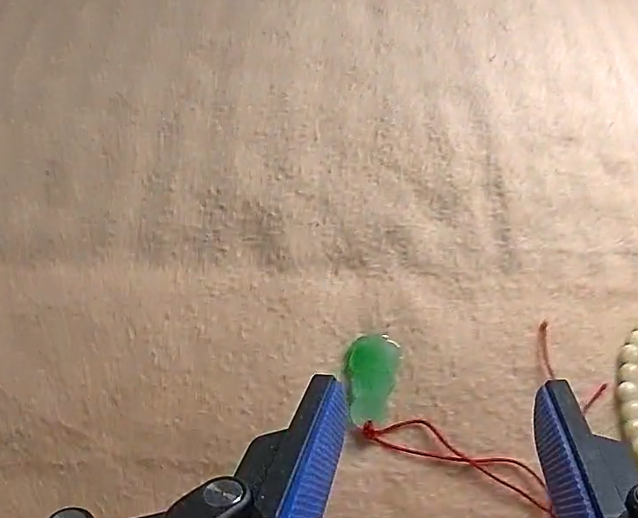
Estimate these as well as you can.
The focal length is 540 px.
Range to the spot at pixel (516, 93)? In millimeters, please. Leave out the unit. 227
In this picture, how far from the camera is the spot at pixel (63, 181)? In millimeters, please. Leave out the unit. 185
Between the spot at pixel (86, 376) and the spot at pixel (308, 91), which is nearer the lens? spot at pixel (86, 376)
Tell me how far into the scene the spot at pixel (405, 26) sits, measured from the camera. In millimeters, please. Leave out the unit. 235
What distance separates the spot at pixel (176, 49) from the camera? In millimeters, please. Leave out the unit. 213
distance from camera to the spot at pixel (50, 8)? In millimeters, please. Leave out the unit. 215
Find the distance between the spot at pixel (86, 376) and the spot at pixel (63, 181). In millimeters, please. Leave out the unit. 72
